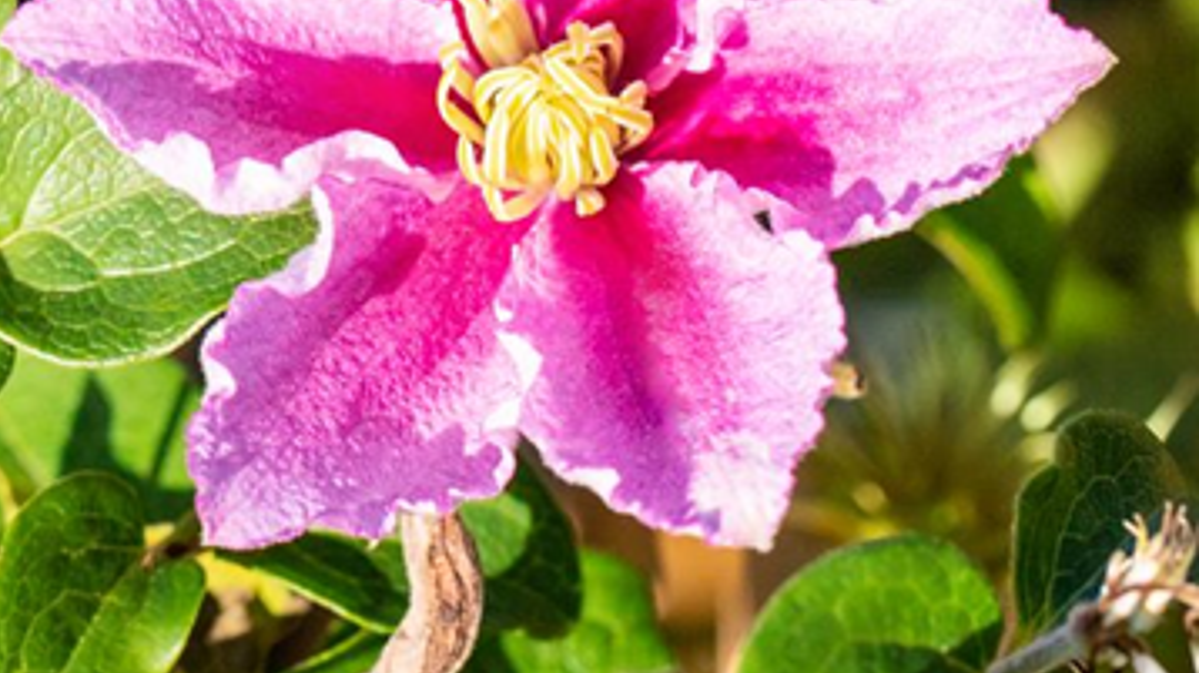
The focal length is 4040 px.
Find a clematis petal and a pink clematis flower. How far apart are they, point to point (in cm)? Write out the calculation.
Clematis petal: at (882, 88), depth ≈ 41.3 cm
Pink clematis flower: at (540, 88), depth ≈ 42.0 cm
Gap across the image ≈ 3.5 cm
Depth gap = 42.0 − 41.3 = 0.7 cm
Straight-line distance = √(gap across the image² + depth gap²) = √(3.5² + 0.7²) = 3.6 cm
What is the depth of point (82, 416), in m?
0.47
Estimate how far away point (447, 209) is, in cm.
42.6
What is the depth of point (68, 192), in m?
0.43
